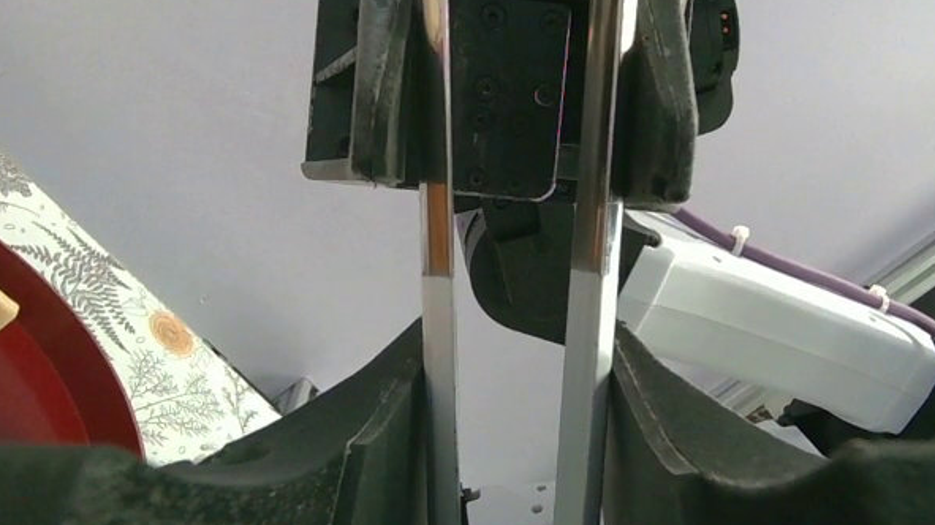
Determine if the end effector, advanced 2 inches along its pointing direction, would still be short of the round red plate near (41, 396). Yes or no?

Yes.

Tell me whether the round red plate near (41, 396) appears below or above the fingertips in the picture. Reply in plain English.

In the picture, the round red plate near (41, 396) is below the fingertips.

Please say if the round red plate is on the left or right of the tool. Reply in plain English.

I'm going with left.

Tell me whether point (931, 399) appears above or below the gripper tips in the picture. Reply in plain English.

In the picture, point (931, 399) is below the gripper tips.

